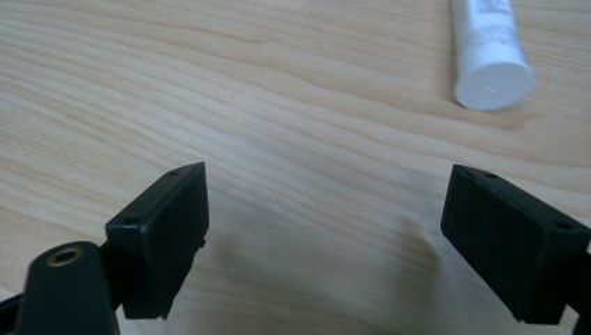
How far into the scene is the point at x=140, y=50, counting from the camera? [inches] Tell me briefly.
Answer: Depth: 6.1 inches.
Where in the image can you see the white tube?
Answer: x=489, y=56
What distance is the point at x=179, y=124 from the camera at? [inches] Tell me briefly.
Answer: The point at x=179, y=124 sits about 5.2 inches away.
